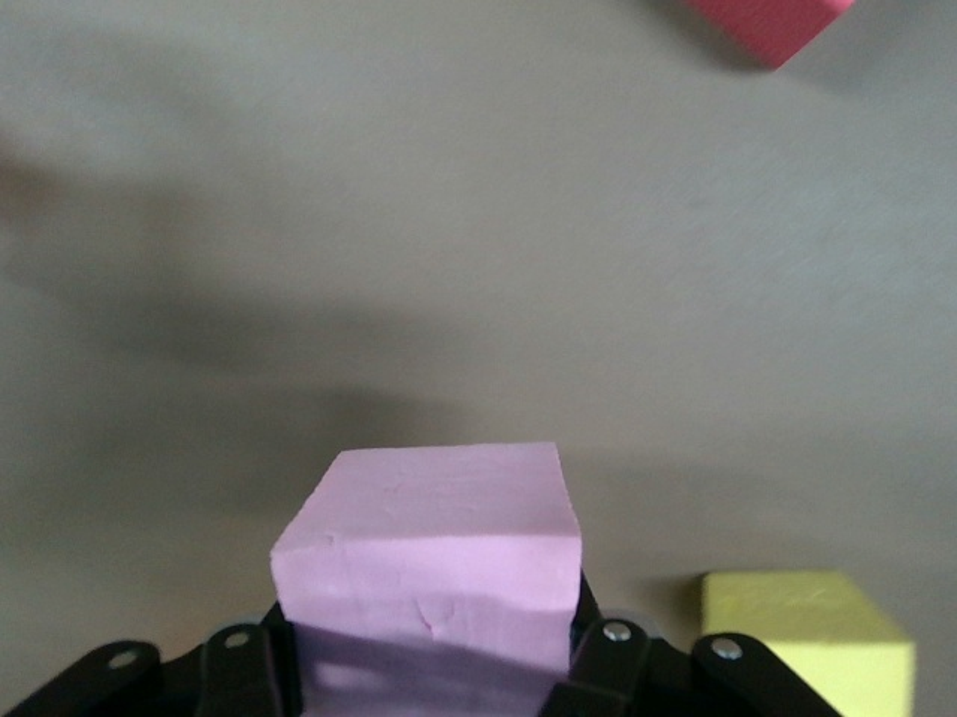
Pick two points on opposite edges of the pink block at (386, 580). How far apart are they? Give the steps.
Physical size ≈ 6.1 cm
Edge pixels: (274, 580), (577, 580)
Size in pixels = 577 - 274 = 303 px
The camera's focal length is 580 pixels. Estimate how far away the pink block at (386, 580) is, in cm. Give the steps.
Distance = focal length × physical size / size in pixels = 580 × 6.1 / 303 = 11.7 cm
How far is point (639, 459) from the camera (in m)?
0.29
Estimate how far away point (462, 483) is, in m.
0.14
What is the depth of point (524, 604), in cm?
11.4
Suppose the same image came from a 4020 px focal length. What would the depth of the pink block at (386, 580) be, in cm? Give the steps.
Distance = focal length × physical size / size in pixels = 4020 × 6.1 / 303 = 80.9 cm
